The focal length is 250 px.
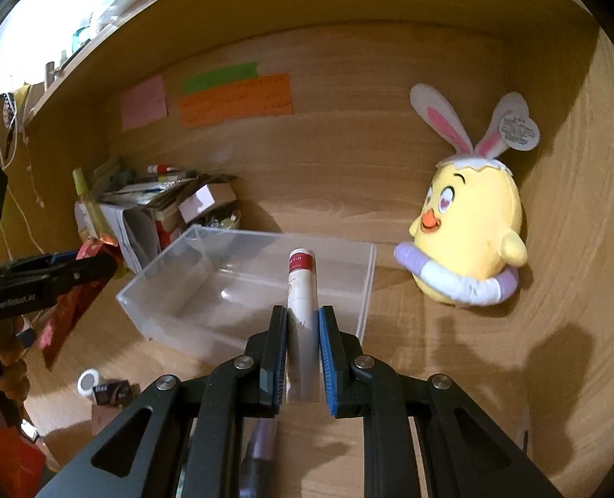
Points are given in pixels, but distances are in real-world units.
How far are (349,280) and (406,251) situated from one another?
8.5cm

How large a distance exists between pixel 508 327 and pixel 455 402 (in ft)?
0.935

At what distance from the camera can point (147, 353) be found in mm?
246

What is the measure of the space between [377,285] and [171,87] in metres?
0.480

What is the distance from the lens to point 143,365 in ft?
0.758

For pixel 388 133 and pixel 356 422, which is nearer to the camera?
pixel 356 422

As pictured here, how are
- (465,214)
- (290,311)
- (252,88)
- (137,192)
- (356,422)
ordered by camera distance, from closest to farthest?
(290,311), (356,422), (465,214), (252,88), (137,192)

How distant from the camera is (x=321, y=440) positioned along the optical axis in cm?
16.9

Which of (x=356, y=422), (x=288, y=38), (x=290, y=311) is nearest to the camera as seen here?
(x=290, y=311)

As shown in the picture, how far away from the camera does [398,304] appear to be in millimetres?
296

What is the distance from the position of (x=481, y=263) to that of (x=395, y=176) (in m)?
0.188

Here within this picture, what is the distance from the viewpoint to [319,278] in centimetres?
32.6

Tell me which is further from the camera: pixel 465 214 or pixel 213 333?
pixel 465 214

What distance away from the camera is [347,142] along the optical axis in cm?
33.6

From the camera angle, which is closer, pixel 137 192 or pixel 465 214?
pixel 465 214

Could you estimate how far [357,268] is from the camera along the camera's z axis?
30.1 centimetres

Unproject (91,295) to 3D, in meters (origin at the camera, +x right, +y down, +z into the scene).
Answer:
(-0.171, 0.036, 0.142)

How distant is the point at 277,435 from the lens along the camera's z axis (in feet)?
0.571

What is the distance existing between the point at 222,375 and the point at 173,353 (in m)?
0.242

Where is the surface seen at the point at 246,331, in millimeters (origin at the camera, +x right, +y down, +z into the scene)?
(-70, 97, 277)

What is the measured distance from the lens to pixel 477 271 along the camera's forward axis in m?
0.209

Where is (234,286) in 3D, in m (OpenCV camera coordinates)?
(-0.103, 0.054, 0.344)

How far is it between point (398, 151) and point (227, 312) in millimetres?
321
